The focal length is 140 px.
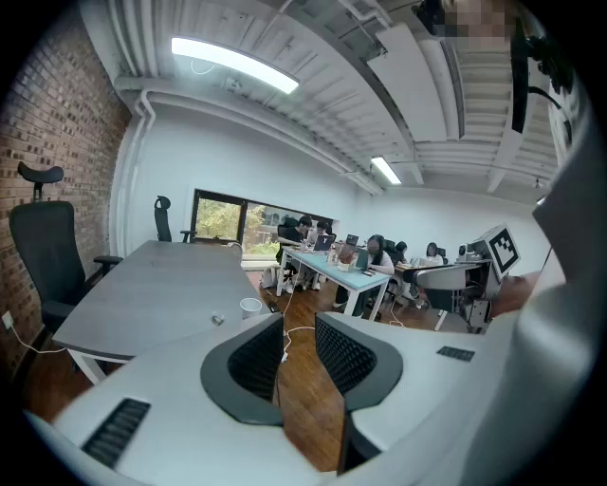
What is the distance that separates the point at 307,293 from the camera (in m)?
2.218

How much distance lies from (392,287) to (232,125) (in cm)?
421.8

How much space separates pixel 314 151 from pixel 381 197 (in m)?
2.777

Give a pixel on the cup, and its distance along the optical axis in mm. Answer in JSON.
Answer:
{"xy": [251, 307], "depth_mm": 479}

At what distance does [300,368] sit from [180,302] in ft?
3.460

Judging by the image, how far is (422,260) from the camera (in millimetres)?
2065

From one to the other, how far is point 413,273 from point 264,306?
1.892ft

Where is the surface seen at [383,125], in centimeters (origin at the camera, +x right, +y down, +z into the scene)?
(140.2, -191.7, 180.2)

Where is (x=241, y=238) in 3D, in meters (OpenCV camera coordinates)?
(-1.113, -0.030, 2.615)

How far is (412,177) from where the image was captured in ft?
9.908

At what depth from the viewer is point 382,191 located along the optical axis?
379.7cm

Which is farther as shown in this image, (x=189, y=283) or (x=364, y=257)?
(x=364, y=257)

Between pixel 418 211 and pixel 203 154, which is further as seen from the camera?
pixel 418 211

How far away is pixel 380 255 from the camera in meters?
1.637

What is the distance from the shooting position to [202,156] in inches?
70.27

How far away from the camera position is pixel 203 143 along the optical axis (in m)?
1.731

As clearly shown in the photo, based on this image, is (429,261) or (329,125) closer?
(429,261)

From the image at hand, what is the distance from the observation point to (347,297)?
191.5cm
